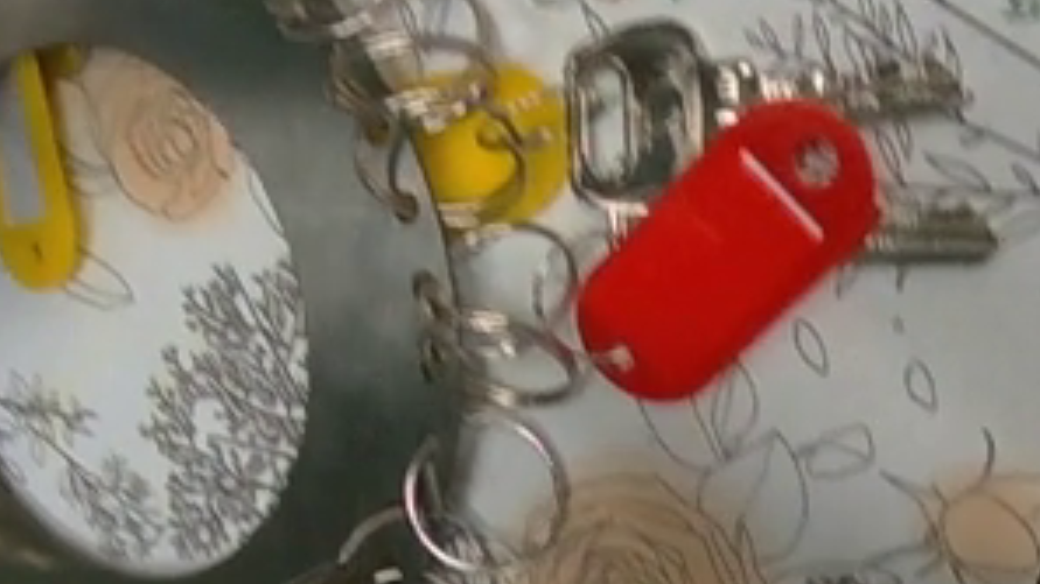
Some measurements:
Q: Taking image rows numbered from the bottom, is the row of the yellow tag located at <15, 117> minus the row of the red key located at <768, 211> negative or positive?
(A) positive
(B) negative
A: (A)
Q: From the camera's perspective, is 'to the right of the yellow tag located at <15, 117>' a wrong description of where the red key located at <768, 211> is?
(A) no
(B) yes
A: (A)
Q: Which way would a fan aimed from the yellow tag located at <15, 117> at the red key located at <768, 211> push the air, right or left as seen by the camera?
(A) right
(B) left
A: (A)
